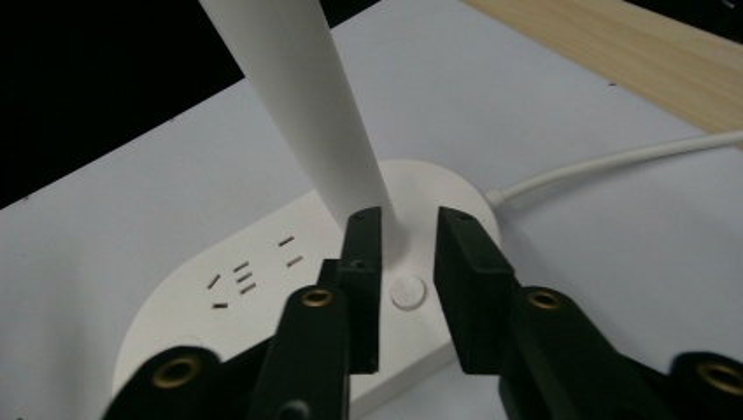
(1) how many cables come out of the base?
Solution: There is one cable coming out of the base.
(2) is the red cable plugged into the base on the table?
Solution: The cable is white, not red.
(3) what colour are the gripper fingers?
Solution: The gripper fingers are black.
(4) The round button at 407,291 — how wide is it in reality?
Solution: around 0.6 inches
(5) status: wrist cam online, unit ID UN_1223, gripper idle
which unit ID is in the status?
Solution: UN_1223
